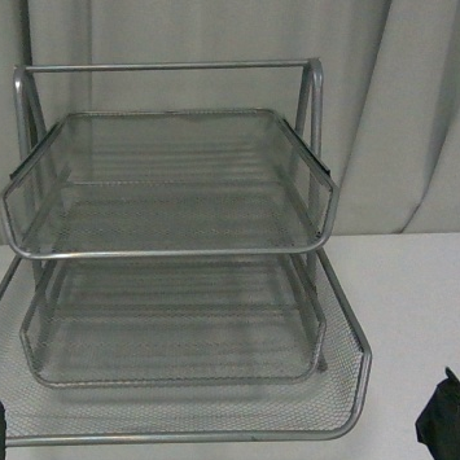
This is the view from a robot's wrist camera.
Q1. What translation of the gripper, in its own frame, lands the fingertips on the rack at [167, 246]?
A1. right 0.1 centimeters / down 10.2 centimeters / forward 28.1 centimeters

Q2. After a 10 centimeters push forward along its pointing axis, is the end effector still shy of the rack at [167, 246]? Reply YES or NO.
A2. YES

